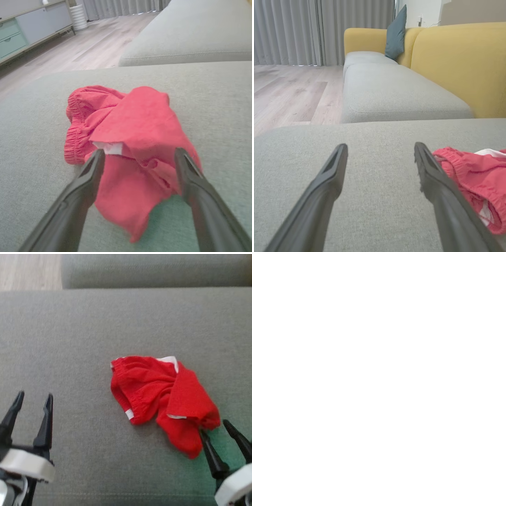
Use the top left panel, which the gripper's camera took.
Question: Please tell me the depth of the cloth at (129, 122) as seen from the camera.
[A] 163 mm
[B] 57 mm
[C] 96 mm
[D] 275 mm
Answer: [A]

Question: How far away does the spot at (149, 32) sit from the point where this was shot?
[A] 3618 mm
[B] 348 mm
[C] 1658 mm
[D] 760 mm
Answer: [D]

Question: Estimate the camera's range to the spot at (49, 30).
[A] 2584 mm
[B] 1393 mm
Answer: [A]

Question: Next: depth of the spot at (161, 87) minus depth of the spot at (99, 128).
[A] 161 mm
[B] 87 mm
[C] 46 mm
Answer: [A]

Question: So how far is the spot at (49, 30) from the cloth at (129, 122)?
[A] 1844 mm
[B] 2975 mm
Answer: [B]

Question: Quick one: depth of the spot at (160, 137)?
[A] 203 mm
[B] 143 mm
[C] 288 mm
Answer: [B]

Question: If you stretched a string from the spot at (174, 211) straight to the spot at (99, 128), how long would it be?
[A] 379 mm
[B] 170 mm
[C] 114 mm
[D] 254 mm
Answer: [C]

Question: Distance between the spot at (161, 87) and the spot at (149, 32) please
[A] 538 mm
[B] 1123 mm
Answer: [A]

